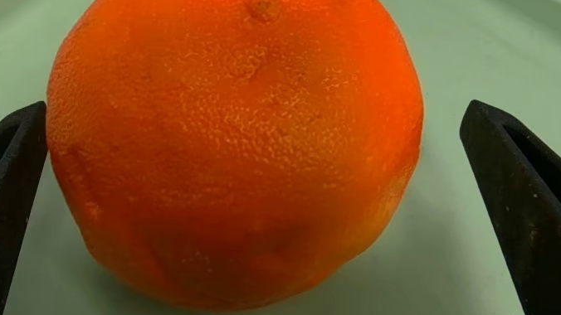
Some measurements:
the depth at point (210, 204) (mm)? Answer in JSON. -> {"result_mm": 84}
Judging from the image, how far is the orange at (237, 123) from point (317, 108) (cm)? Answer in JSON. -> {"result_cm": 1.3}
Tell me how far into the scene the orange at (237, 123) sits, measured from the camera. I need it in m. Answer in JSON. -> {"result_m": 0.083}
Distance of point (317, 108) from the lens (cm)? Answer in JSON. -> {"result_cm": 8.5}
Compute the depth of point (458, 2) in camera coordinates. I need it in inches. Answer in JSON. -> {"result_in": 7.8}
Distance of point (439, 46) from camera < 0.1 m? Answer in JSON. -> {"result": false}
